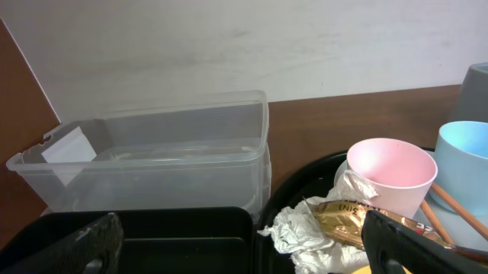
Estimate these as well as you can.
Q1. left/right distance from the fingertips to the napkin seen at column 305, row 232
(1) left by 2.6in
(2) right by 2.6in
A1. (2)

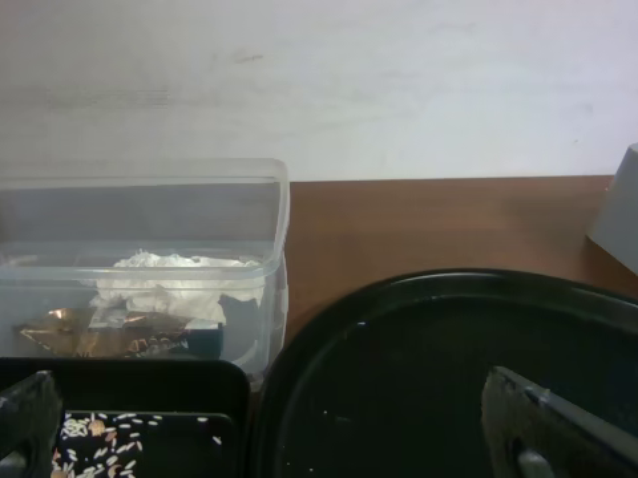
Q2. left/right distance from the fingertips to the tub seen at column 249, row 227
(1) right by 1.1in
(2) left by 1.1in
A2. (2)

